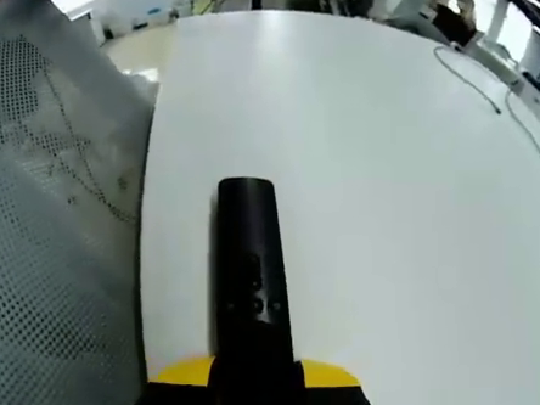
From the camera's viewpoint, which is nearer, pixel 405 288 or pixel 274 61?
pixel 405 288

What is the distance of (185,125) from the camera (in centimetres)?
22.6

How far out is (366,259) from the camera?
15.5cm

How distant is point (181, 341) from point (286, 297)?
6.3 centimetres

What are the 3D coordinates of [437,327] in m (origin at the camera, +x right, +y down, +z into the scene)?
(0.112, 0.077, 0.128)

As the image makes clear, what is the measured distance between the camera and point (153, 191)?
0.18 meters

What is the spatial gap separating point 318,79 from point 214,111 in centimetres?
14.4

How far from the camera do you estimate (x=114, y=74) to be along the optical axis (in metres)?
0.20

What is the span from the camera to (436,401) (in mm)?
98

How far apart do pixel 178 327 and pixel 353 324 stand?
10.0 cm

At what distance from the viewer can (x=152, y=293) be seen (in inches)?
5.26

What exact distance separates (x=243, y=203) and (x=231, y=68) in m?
0.25

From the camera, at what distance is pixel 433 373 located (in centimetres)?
10.9

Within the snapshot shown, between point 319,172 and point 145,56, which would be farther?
point 145,56

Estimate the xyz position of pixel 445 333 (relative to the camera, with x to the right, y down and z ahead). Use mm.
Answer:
(120, 82, 125)

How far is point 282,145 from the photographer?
0.700ft

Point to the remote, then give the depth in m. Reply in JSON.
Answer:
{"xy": [253, 313], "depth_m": 0.110}

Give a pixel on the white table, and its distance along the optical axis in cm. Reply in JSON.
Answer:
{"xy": [411, 226], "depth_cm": 17.3}

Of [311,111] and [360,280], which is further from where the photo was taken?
[311,111]
